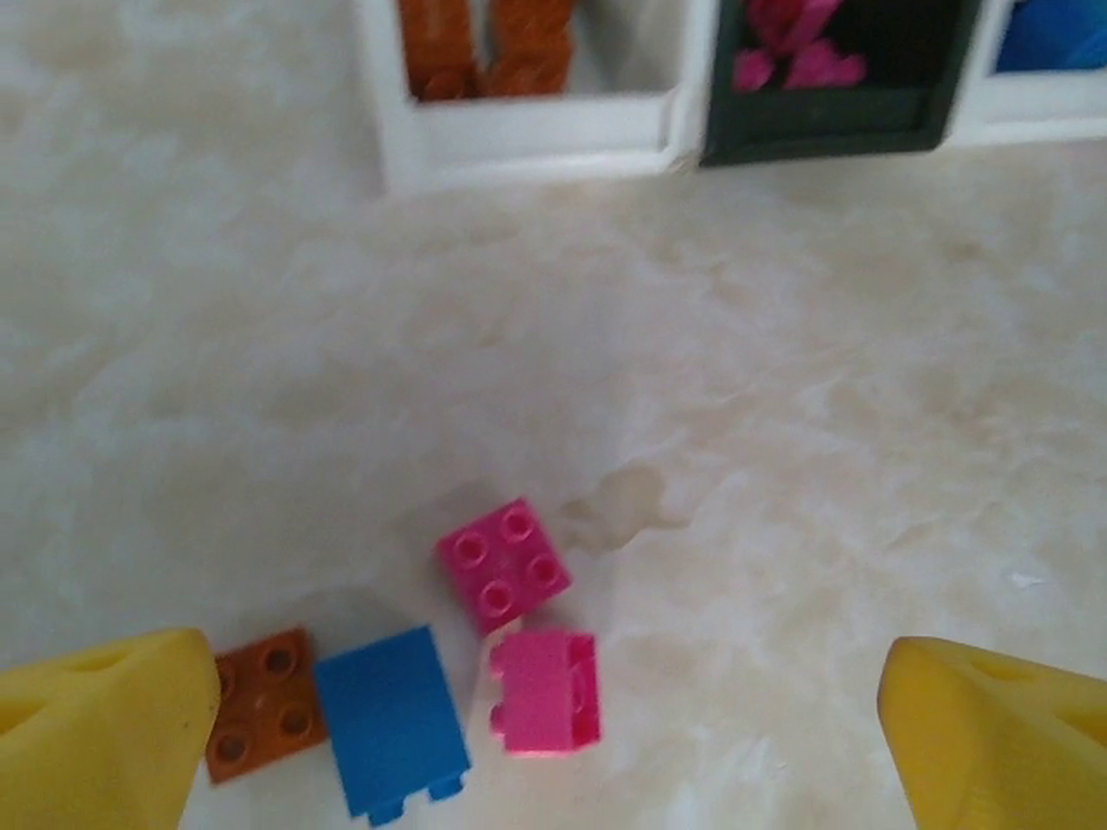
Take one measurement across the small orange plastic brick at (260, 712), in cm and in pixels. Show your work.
Real size ≈ 3.0 cm
Edge pixels: (238, 649), (278, 760)
Size in the image = √((278 - 238)² + (760 - 649)²) = 118 px
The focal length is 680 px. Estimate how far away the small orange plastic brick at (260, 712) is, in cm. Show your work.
Depth = focal length · real size / size in the image = 680 · 3.0 / 118 = 17.3 cm
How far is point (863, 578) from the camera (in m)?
0.247
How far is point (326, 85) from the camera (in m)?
0.279
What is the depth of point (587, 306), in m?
0.266
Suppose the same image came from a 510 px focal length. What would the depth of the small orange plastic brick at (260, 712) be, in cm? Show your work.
Depth = focal length · real size / size in the image = 510 · 3.0 / 118 = 13.0 cm
